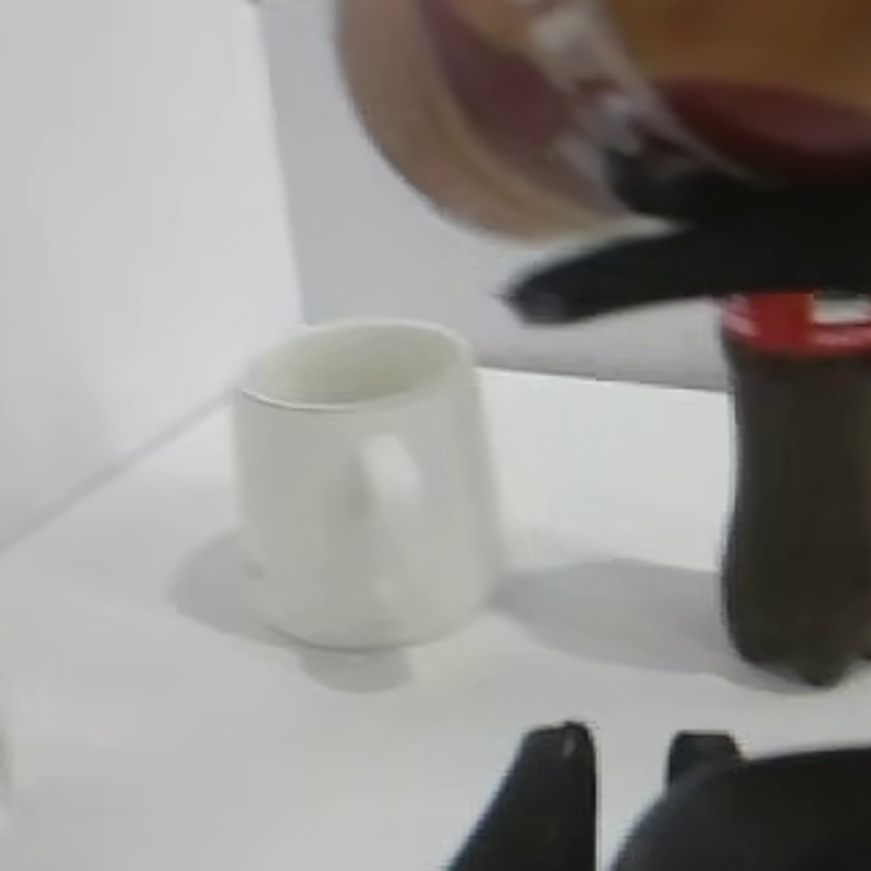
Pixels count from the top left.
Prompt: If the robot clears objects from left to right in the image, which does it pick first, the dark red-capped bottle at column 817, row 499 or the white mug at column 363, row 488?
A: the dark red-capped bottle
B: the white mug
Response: B

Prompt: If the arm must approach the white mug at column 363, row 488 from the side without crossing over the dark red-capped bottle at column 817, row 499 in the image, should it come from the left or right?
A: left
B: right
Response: A

